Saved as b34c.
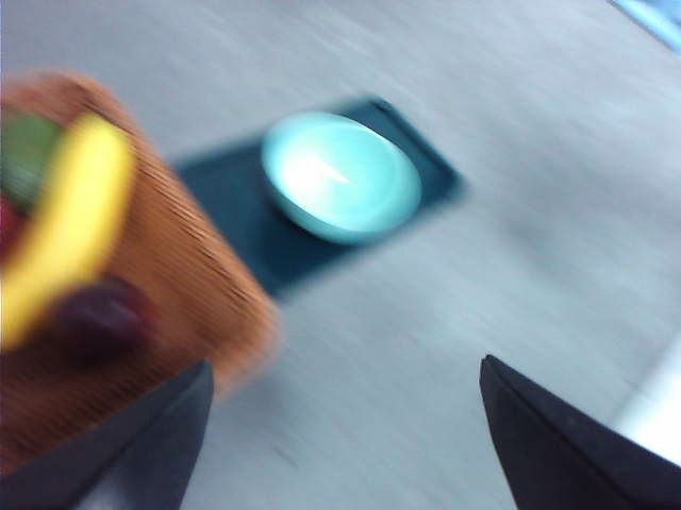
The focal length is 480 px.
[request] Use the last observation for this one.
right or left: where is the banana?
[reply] left
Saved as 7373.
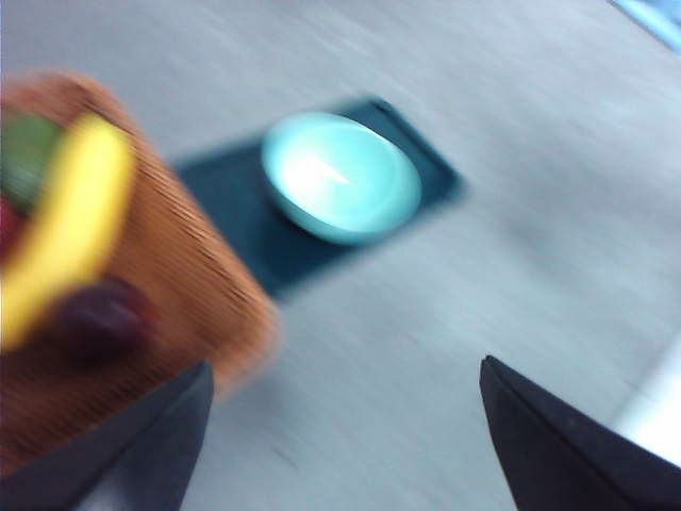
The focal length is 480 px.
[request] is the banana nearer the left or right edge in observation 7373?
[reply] left
